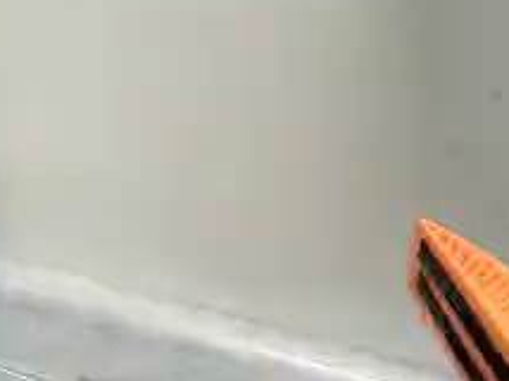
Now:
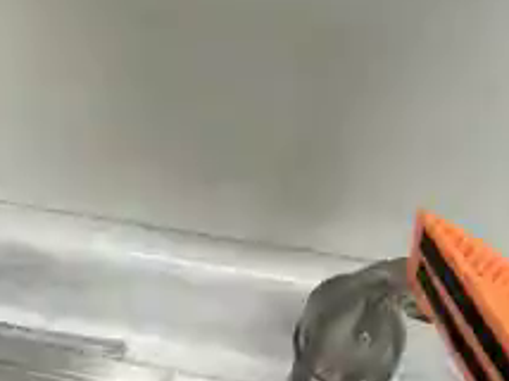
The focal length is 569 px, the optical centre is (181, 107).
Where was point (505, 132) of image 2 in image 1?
out of view
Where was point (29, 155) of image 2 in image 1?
[302, 274]
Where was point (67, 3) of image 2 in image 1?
[386, 128]
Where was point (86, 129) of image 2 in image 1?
[370, 250]
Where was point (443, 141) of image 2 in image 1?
out of view
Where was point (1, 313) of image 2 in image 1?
out of view
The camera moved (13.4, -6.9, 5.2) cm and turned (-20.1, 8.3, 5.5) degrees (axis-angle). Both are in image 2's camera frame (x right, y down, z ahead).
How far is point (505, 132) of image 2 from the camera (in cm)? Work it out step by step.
Match in image 1: out of view, so can't triangulate
Depth by eye ≈ 30.2 cm
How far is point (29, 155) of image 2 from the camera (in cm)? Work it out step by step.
Match in image 1: (302, 274)
Lens distortion: small
Corrected for the turn = (302, 274) rotated by (20.1, -8.3, -5.5) degrees = (220, 61)
Shift in x = 220 − 29 = 191 px
Pixels from centre = 220 − 181 = 39 px
Depth = (focal length × move right − pixels from centre × move ahead) ÷ shift = (569 × 13.4 − 39 × 5.2) ÷ 191 = (7624.6 − 202.8) ÷ 191 = 7421.8 ÷ 191 = 38.9 cm
